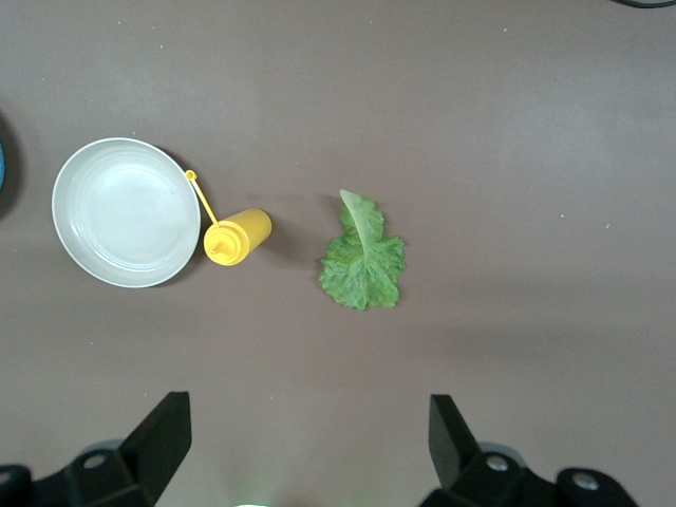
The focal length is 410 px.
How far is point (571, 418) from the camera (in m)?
0.603
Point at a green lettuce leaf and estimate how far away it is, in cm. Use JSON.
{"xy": [364, 263], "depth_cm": 54.5}
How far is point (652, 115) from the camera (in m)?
0.520
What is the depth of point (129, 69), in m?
0.522
